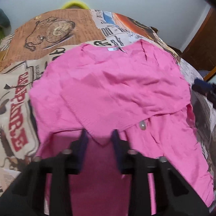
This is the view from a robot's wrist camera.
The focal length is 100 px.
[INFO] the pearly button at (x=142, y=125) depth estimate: 0.133 m.
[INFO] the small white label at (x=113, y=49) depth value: 0.216 m.
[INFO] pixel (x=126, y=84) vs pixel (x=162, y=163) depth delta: 0.078 m.
